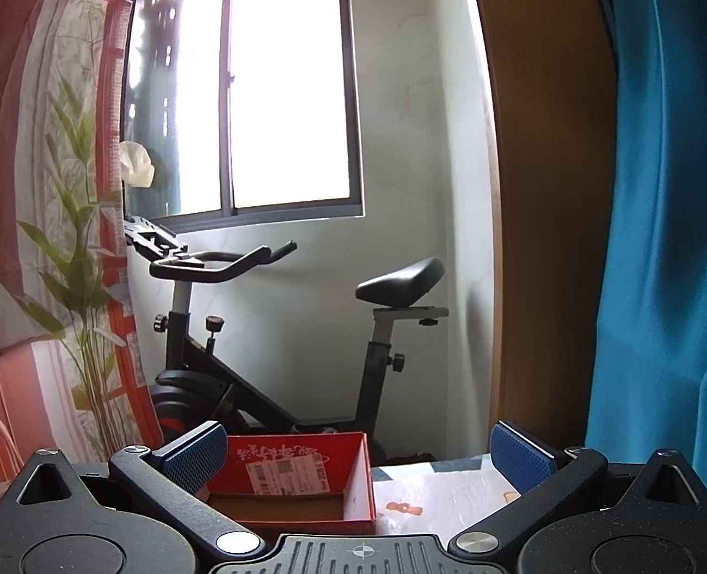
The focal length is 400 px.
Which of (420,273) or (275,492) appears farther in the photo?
(420,273)

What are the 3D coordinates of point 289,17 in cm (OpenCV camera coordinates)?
(-26.1, -111.4, 139.1)

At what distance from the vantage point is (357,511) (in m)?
0.473

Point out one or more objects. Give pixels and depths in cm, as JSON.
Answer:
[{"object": "blue curtain", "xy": [688, 220], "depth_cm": 32.6}, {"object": "wooden panel", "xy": [541, 193], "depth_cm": 70.0}]

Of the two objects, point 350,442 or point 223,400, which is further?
point 223,400

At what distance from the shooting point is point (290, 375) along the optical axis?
1.396 meters

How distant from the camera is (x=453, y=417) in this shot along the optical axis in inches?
51.01

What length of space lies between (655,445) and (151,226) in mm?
1308

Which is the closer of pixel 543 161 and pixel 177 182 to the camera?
pixel 543 161

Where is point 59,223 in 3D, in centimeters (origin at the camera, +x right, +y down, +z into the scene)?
(-60.8, -14.9, 67.8)

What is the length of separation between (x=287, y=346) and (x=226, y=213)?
556 mm

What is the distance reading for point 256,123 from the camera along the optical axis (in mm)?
1451

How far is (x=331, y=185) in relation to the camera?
1486mm

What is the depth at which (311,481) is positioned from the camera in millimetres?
610

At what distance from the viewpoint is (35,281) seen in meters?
0.601

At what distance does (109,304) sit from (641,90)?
1127 millimetres

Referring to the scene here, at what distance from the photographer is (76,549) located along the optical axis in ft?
0.140

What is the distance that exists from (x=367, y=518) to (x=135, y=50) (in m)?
1.995
